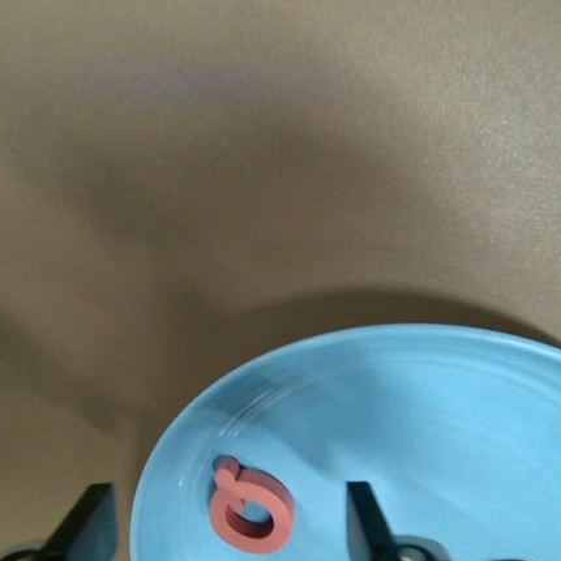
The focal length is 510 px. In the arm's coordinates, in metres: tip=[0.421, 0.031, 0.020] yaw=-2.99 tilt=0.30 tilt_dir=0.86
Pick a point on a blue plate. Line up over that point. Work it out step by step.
Blue plate: pixel (497, 444)
Going straight down, the gripper lands at: (243, 469)
Gap right in the image ≈ 0.083 m
Gap up in the image ≈ 0.018 m
Image right, in the arm's axes = (cos(yaw), sin(yaw)) = (cos(-2.99), sin(-2.99)) = (-0.989, -0.151)
Image up, in the arm's axes = (-sin(yaw), cos(yaw)) = (0.151, -0.989)
Move = gap right × image right + gap up × image up = 0.083 × (-0.989, -0.151) + 0.018 × (0.151, -0.989) = (-0.079, -0.030) m
Target = tip + move = (0.421, 0.031) + (-0.079, -0.030) = (0.342, 0.001) m
Length of the move = √((-0.079)² + (-0.030)²) = 0.085 m
Lined up before moving (within 0.02 m)? 0.085 ≥ 0.02, so no
